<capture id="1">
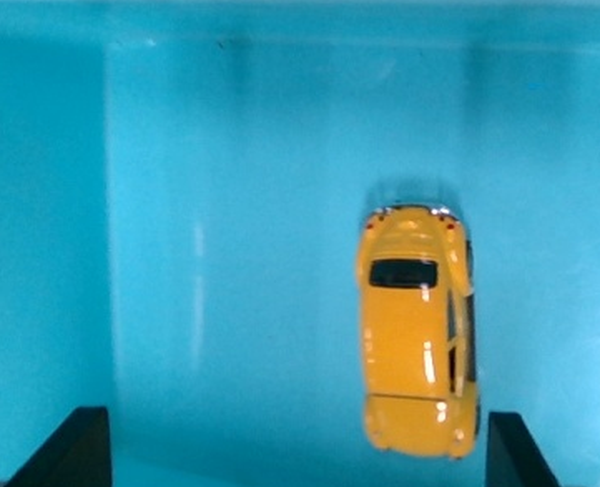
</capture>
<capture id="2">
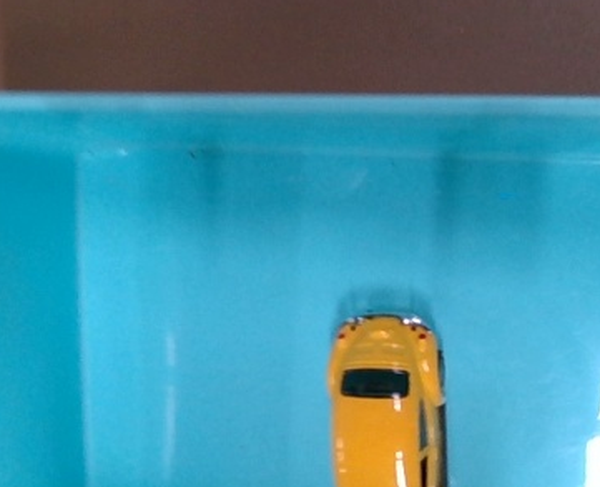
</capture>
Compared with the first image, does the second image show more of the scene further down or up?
up

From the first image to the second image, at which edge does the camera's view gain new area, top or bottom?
top

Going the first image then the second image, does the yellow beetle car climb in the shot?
no

